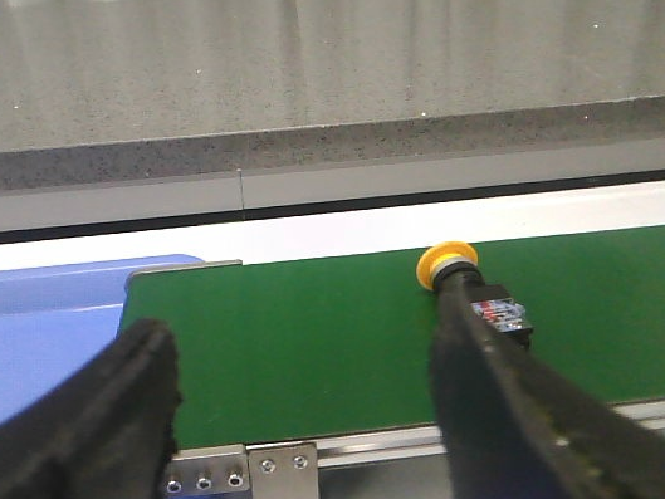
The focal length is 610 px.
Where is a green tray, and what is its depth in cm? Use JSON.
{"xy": [306, 348], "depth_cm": 35.5}
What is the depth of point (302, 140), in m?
0.566
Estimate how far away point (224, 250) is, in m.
0.563
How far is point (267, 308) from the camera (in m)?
0.388
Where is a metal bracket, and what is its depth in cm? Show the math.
Location: (283, 470)
Endpoints: (253, 492), (317, 488)
Size in pixels = √((317 − 253)² + (492 − 488)²) = 64 px
True size ≈ 3.2 cm
Distance from the camera = focal length × true size / size in pixels = 610 × 3.2 / 64 = 30.5 cm
